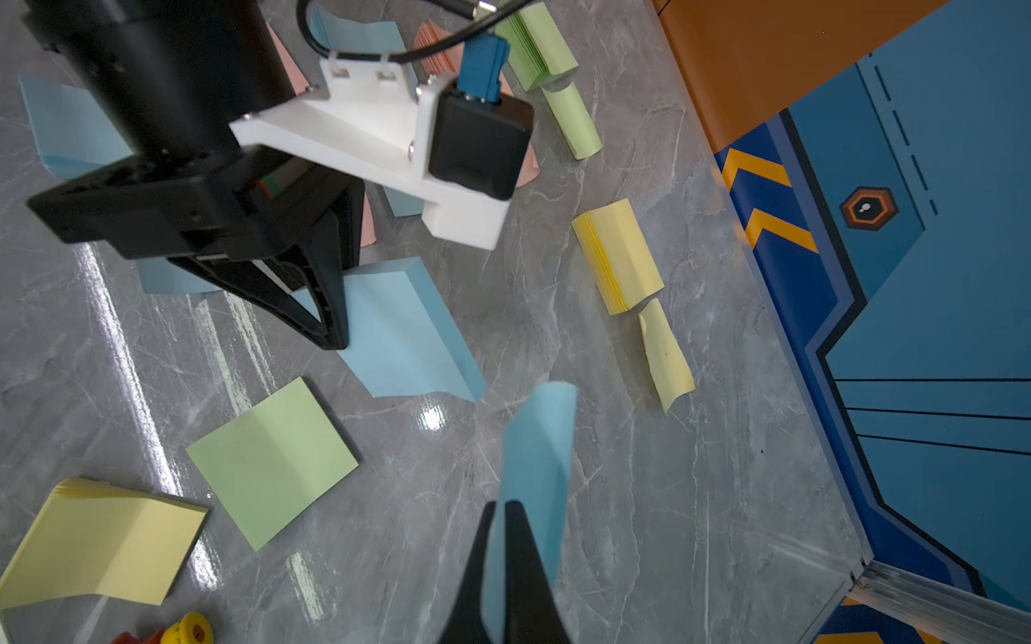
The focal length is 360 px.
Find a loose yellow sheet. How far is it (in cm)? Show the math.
Location: (663, 356)
Opposite edges: (646, 306), (679, 396)
Size in pixels = sqrt((679 - 646)^2 + (396 - 306)^2) = 96 px
Physical size: about 9.9 cm
Distance from the camera = focal length * physical size / size in pixels = 360 * 9.9 / 96 = 37.1 cm
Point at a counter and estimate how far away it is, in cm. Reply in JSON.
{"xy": [669, 502], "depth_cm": 37.6}
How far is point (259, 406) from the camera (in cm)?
25.9
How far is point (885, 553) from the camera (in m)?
0.49
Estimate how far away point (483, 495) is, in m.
0.31
